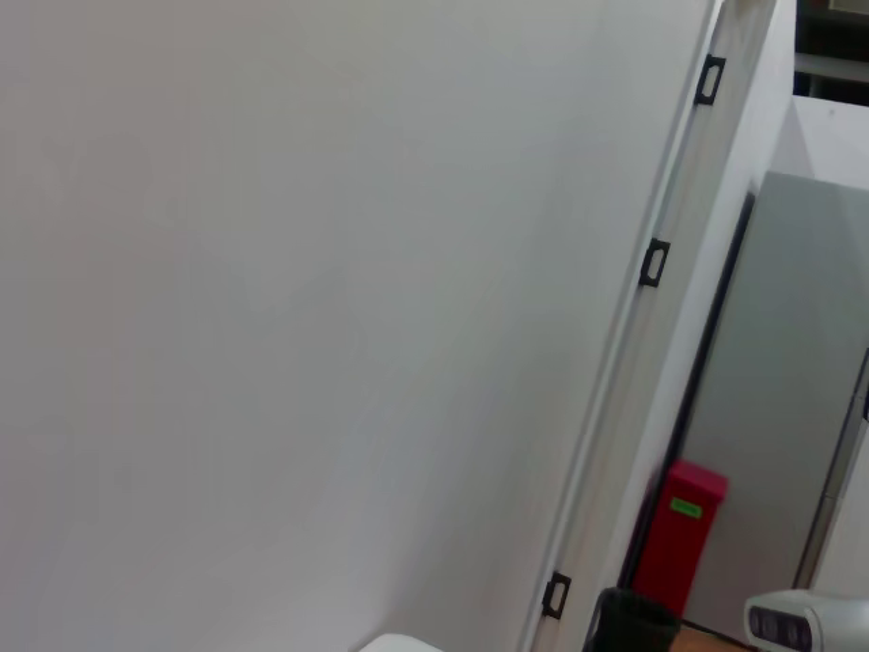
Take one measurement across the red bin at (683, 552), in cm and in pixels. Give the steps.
Real size ~ 16.0 cm
Edges: (650, 527), (704, 546)
Size in the image = sqrt((704 - 650)**2 + (546 - 527)**2) = 57 px
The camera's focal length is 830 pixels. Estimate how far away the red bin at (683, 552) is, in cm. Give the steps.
Depth = focal length * real size / size in the image = 830 * 16.0 / 57 = 233.0 cm
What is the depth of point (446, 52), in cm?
55.8
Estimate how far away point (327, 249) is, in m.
0.499
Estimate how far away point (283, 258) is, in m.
0.462
